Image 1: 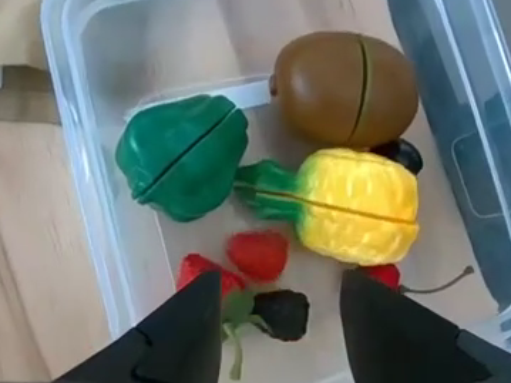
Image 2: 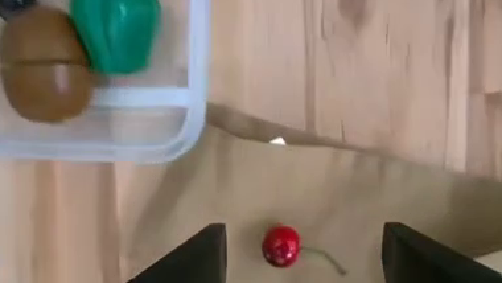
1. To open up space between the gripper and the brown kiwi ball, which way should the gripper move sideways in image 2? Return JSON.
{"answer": "right"}
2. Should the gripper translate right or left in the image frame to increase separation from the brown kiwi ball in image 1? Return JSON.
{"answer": "left"}
